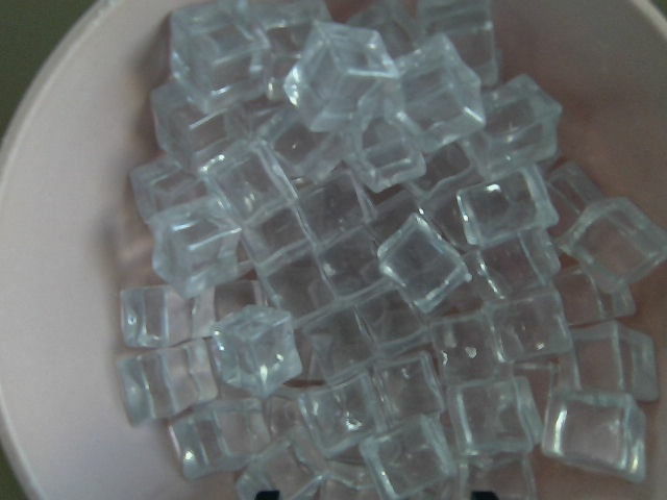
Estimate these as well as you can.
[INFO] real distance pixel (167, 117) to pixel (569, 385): 0.159 m
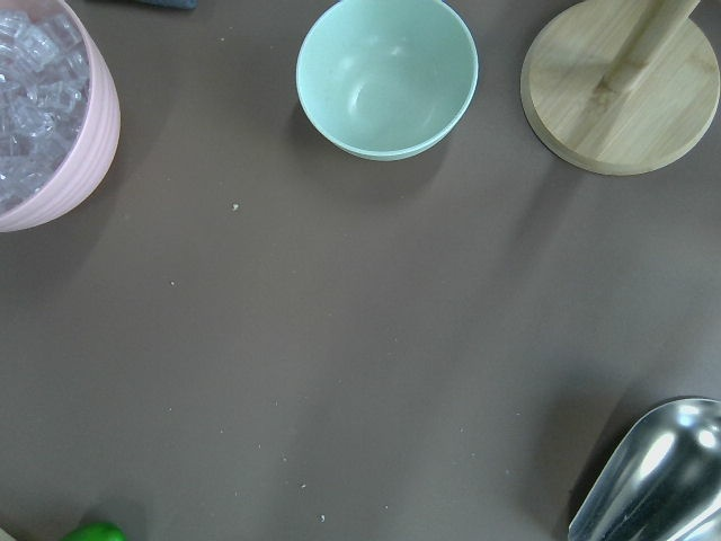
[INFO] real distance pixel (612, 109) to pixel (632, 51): 0.054 m
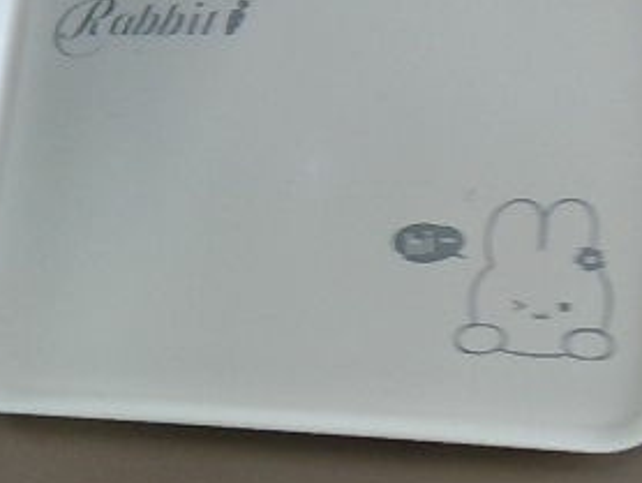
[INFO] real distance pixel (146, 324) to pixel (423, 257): 0.118 m
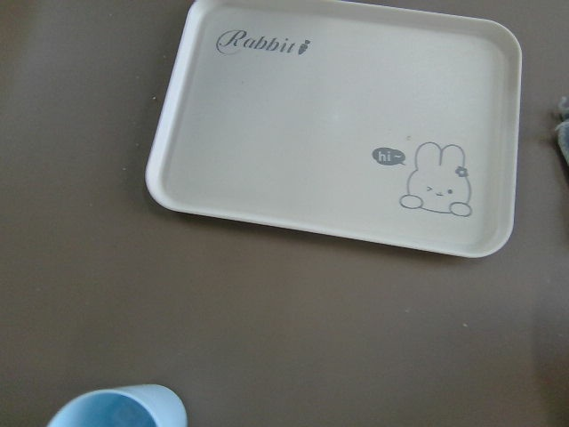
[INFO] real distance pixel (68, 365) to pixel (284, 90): 0.294 m
